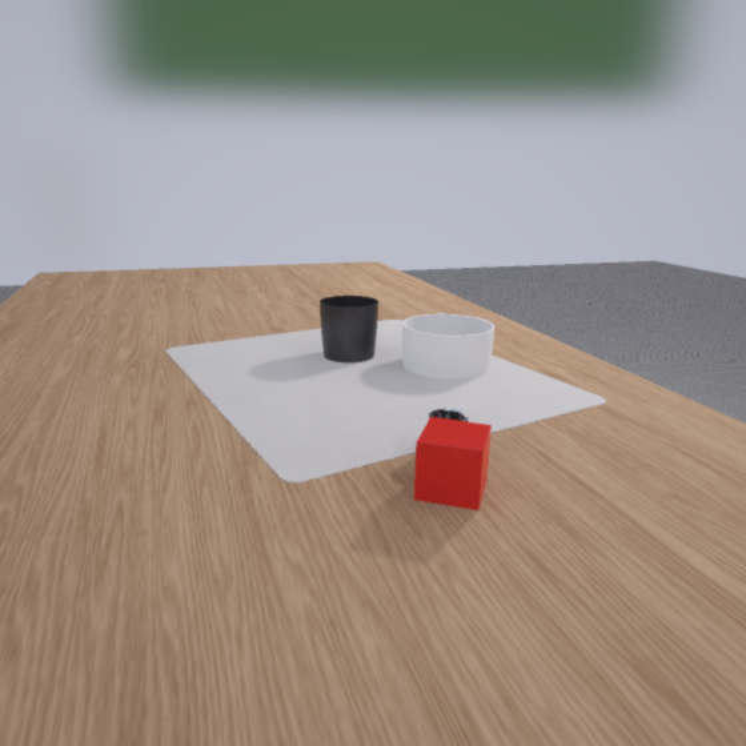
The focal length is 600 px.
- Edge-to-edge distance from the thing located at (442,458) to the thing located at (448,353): 236 millimetres
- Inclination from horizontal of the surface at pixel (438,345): 89 degrees
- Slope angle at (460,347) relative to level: 89 degrees
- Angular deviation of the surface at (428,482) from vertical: 0 degrees
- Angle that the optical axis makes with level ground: 19 degrees
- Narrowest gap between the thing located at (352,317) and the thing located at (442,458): 300 millimetres
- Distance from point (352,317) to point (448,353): 133 millimetres
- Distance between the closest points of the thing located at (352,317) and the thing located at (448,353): 36 millimetres
